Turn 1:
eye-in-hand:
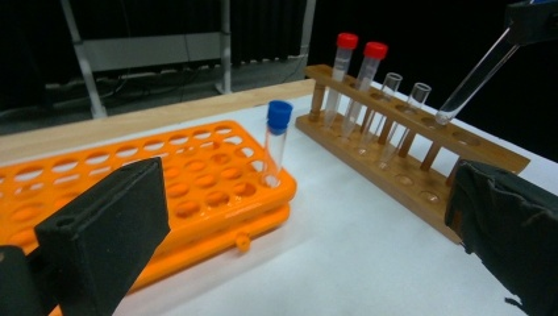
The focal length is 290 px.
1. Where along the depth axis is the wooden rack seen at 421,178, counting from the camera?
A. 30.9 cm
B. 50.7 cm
A
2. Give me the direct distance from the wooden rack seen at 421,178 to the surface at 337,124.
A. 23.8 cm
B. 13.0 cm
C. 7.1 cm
B
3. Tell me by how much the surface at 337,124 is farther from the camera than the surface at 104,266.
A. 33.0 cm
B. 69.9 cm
A
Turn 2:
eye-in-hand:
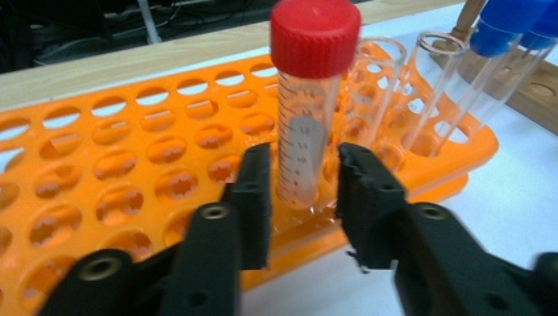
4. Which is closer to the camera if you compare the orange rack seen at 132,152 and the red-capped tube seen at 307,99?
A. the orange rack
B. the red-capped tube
B
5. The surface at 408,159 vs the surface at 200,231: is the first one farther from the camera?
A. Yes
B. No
A
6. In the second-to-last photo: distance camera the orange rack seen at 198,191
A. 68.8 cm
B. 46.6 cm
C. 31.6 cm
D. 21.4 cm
D
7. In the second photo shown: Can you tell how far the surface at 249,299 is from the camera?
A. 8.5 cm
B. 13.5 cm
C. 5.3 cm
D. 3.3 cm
B
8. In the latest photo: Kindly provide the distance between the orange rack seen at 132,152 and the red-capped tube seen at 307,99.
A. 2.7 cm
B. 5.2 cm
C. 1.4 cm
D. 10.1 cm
D
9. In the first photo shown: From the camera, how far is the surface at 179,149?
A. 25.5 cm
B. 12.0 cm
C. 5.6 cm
A
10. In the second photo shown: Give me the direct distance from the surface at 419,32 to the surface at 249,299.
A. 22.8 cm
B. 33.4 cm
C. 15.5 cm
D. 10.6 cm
B
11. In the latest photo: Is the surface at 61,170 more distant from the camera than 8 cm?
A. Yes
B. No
A
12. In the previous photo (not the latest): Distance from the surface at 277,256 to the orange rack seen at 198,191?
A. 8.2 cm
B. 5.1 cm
A
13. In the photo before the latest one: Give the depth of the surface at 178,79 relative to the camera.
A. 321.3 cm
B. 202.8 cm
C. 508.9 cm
B
